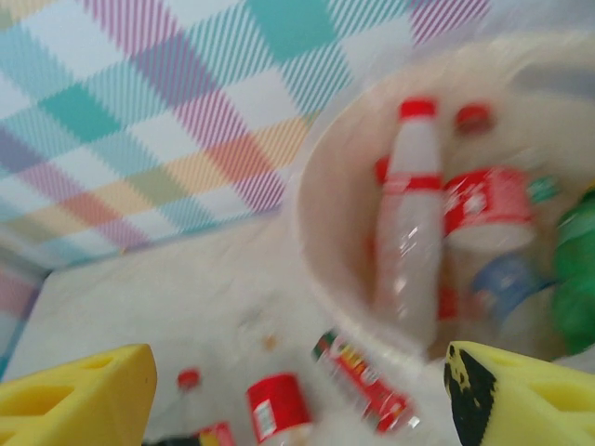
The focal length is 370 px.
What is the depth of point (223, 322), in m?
0.60
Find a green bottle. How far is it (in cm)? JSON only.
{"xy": [578, 269], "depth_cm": 23.9}
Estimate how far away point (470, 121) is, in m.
0.33
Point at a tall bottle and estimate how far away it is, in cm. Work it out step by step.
Pixel: (409, 224)
Edges: (377, 226), (442, 226)
Span in pixels = 442 − 377 = 65 px
True span ≈ 5.1 cm
Distance from the camera = focal length × true span ÷ span in pixels = 370 × 5.1 ÷ 65 = 29.0 cm
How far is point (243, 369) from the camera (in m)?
0.54
